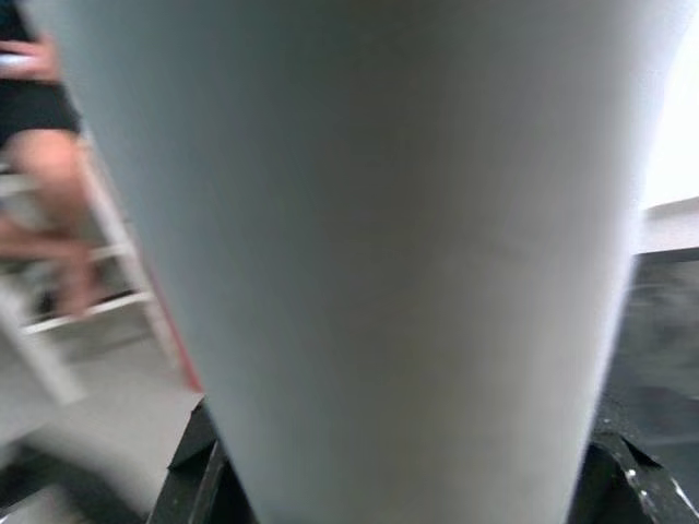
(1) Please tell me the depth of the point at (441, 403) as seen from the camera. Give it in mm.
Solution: Close to 55 millimeters.
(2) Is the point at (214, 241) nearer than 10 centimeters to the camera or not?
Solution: yes
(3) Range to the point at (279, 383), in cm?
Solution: Around 5.7 centimeters.
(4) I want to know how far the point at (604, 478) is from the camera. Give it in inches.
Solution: Maybe 2.5 inches.
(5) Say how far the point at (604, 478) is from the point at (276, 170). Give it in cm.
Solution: 6.3 centimeters
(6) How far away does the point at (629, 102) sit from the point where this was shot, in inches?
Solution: 1.8 inches.
